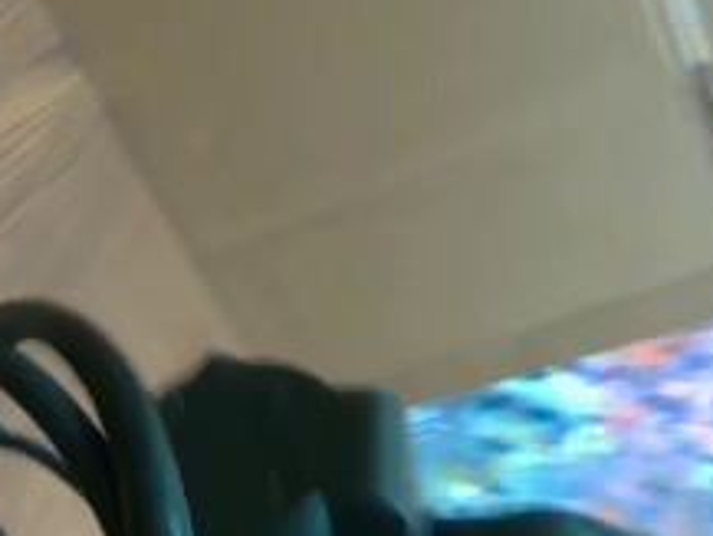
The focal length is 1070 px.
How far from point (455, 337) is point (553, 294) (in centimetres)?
9.5

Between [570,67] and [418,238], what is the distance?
18.7 cm

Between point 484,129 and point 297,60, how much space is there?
6.29 inches

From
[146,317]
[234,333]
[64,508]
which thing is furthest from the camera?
[234,333]

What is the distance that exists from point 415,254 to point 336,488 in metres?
0.705

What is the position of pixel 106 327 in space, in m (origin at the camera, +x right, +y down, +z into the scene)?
(-0.184, 0.043, 0.766)

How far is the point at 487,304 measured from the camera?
965 mm

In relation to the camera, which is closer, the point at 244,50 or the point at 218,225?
the point at 244,50

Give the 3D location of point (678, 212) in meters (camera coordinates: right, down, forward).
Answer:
(0.251, -0.044, 0.903)

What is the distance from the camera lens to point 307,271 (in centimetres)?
96.4

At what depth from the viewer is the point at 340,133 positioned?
89.5 cm

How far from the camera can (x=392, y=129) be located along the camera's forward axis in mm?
891

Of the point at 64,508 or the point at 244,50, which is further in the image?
the point at 244,50

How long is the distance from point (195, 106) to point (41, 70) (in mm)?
139

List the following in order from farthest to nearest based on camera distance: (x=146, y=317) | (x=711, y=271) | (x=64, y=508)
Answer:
(x=711, y=271) → (x=146, y=317) → (x=64, y=508)

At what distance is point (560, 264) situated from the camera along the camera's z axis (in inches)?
36.95

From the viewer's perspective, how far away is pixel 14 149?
728mm

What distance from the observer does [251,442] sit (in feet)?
0.841

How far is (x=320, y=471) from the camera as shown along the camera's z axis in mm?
248

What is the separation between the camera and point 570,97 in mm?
869

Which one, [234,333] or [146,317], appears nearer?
[146,317]

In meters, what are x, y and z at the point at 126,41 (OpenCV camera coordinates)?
(-0.191, -0.187, 0.866)

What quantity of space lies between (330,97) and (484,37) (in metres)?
0.128
